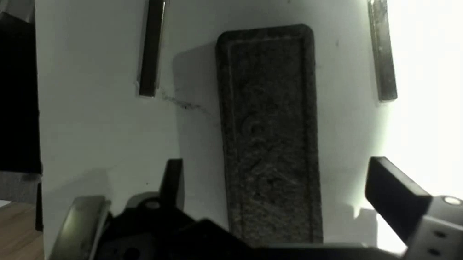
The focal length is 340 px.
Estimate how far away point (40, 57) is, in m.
0.214
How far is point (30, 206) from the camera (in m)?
1.172
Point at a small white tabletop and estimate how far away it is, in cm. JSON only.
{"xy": [101, 126], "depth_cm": 21.3}
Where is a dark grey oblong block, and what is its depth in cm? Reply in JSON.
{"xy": [269, 121], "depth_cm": 17.7}
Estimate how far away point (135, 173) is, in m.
0.213
